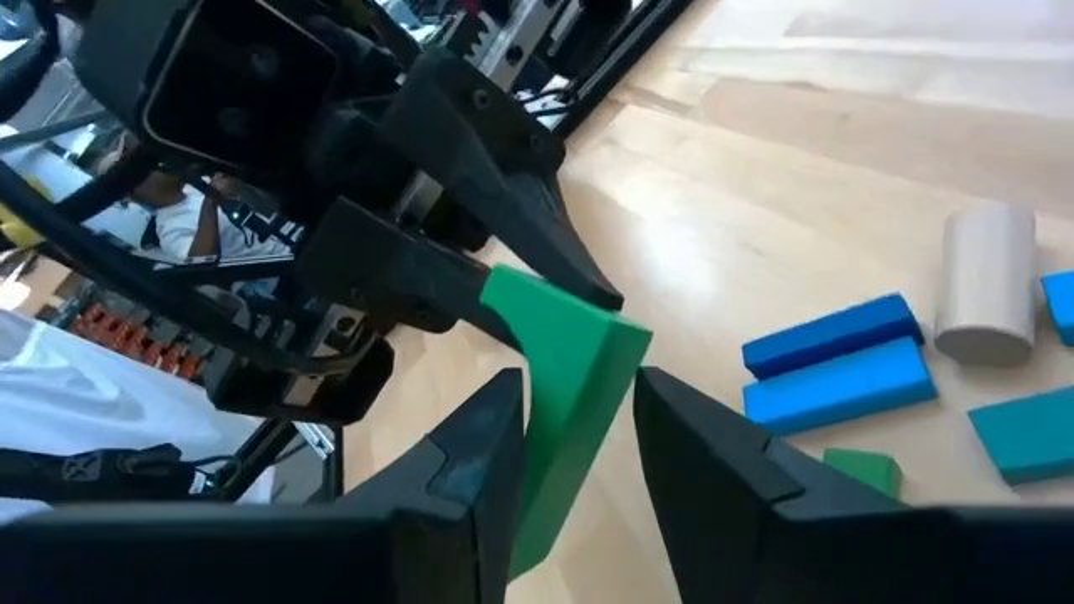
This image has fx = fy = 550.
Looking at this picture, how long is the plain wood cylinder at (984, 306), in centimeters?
around 6.8 cm
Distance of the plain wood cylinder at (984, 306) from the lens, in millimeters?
around 202 mm
